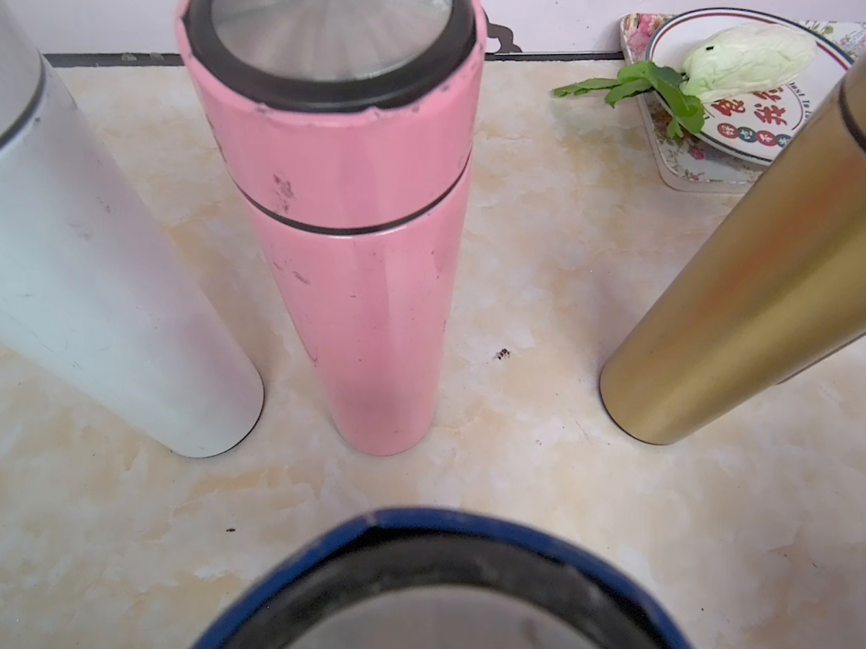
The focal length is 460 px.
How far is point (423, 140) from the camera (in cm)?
9.0
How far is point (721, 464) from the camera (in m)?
0.283
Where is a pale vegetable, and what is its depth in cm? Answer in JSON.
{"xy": [753, 56], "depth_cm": 37.7}
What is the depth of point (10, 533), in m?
0.246
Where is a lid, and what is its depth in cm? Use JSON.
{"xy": [316, 36], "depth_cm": 8.4}
